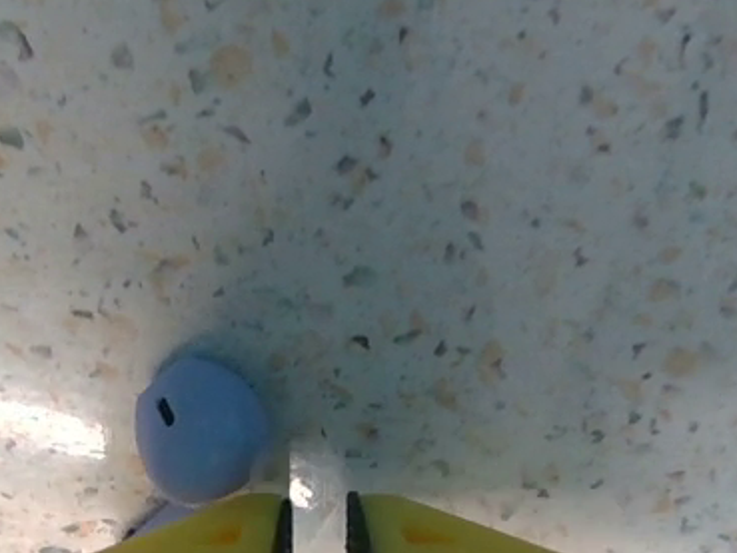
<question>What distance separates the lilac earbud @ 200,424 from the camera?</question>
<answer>The lilac earbud @ 200,424 sits 8.8 cm from the camera.</answer>
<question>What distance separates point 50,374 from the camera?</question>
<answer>Point 50,374 sits 9.2 cm from the camera.</answer>
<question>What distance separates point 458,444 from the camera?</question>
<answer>Point 458,444 sits 10.1 cm from the camera.</answer>
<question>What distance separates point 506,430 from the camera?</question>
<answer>Point 506,430 sits 10.2 cm from the camera.</answer>
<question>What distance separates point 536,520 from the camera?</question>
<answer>Point 536,520 sits 10.6 cm from the camera.</answer>
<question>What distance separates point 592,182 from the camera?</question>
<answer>Point 592,182 sits 9.2 cm from the camera.</answer>
